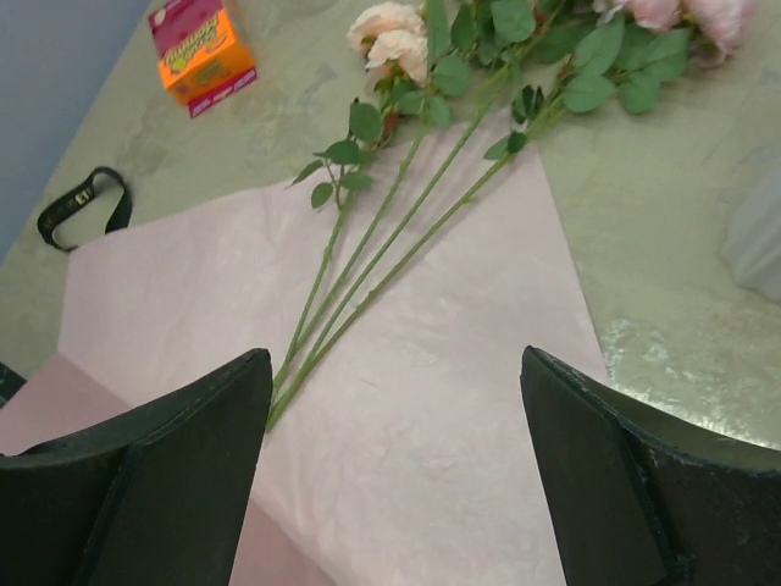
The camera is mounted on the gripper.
### For the next grasp on the small white vase at (752, 247), shift left or shift right?
a) right
b) left
a

### Approach-axis distance from fingertips to the small white vase at (752, 247), please.
a) 8.4 in
b) 5.6 in
c) 3.7 in
d) 2.5 in
b

